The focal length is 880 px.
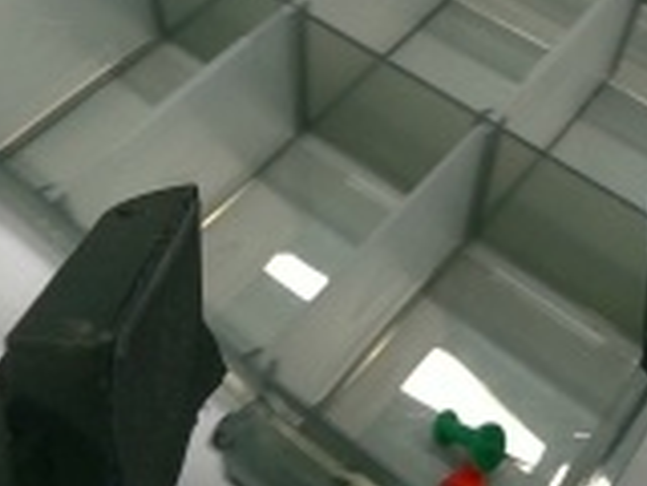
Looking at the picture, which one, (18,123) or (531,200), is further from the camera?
(18,123)

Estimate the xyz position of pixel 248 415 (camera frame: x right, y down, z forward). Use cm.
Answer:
(-1.1, 2.6, 13.8)

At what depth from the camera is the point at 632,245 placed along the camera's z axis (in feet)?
0.515

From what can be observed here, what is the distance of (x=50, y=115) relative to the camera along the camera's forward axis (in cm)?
21.1

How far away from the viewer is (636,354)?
17.7 centimetres

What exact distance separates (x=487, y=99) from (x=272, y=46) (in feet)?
0.205

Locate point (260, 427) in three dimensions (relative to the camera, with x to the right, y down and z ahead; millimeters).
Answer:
(-9, 28, 137)

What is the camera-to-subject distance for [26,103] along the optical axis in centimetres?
20.3

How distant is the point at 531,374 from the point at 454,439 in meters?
0.023

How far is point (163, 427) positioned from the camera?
0.262 feet

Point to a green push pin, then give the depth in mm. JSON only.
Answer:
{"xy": [471, 439], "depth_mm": 162}

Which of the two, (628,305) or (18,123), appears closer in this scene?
(628,305)

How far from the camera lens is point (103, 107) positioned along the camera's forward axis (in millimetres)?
215

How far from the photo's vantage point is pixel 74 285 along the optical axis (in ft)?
0.250

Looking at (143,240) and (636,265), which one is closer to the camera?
(143,240)

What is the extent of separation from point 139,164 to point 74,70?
59mm

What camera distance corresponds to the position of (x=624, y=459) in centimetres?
12.9
